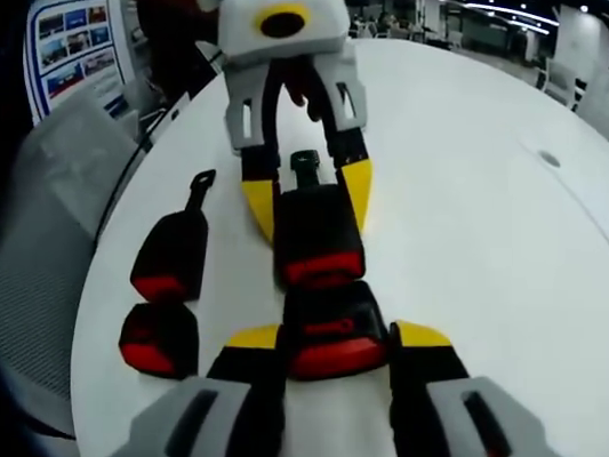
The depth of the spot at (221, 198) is 222 millimetres.
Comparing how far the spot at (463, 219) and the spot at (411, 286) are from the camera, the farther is the spot at (463, 219).
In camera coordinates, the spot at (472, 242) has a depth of 146 millimetres.
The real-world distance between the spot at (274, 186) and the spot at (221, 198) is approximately 89 millimetres.
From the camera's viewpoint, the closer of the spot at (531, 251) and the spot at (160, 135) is the spot at (531, 251).
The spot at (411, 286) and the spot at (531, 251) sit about 114 millimetres from each other.
